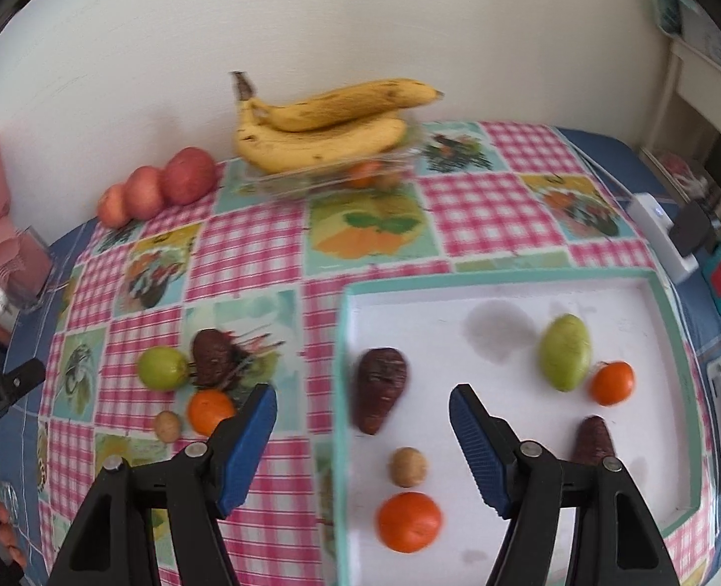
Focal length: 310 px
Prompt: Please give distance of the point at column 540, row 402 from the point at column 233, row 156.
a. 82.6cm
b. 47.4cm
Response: b

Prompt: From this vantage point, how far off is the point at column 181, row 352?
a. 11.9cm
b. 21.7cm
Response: b

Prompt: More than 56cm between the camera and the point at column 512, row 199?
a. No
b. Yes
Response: a

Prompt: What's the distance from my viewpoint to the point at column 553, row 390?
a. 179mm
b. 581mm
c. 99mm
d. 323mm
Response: a

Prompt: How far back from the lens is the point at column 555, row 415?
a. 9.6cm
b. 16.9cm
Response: b

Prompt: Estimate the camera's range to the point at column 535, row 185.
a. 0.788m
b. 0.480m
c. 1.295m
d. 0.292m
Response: d

